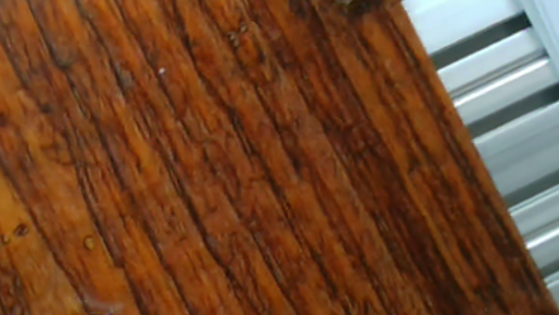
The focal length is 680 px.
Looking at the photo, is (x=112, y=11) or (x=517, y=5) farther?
(x=517, y=5)

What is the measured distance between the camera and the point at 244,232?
0.330m

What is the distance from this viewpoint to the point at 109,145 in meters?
0.325

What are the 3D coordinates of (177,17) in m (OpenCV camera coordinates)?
(-0.051, -0.069, 0.336)

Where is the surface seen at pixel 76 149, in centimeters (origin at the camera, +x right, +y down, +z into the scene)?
(-9.8, -0.4, 32.3)

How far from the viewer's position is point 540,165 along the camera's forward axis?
1.150 ft

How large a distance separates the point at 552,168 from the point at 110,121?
0.219m

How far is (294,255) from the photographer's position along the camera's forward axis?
332mm

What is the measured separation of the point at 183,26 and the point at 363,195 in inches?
4.79

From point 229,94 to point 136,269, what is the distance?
0.097 metres

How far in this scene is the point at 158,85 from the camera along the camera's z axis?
0.332m

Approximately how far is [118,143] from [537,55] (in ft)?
0.697

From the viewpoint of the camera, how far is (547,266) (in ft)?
1.136

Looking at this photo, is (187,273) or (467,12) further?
(467,12)

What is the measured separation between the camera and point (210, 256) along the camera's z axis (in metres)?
0.327

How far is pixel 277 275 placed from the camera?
330 mm

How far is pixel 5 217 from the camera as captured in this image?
316mm

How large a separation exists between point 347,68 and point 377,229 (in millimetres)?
81

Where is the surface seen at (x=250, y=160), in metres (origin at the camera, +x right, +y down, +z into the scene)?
(-0.014, 0.001, 0.333)

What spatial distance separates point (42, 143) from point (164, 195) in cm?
6.4

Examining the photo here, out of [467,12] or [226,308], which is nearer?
[226,308]
